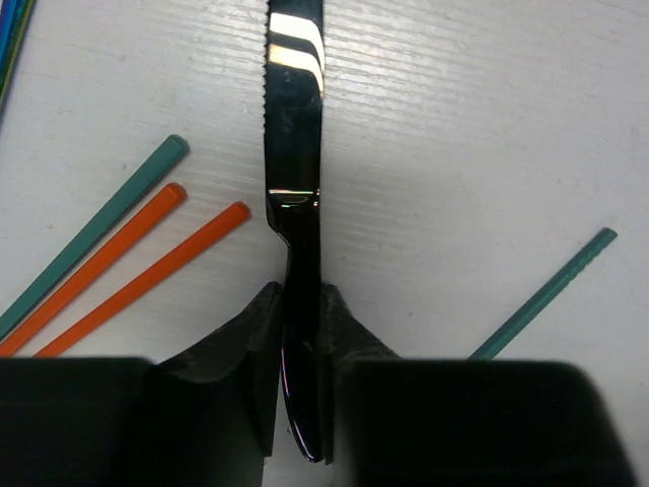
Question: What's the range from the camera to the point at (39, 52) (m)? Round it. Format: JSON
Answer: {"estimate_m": 0.13}

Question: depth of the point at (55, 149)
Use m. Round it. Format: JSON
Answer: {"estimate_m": 0.13}

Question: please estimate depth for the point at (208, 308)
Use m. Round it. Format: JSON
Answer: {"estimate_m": 0.15}

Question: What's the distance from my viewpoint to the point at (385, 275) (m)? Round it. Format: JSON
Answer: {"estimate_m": 0.15}

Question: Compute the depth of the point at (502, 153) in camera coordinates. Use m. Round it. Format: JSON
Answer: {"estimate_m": 0.14}

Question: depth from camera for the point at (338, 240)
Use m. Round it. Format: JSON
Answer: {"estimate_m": 0.15}

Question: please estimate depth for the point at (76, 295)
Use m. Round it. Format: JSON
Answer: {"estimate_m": 0.15}

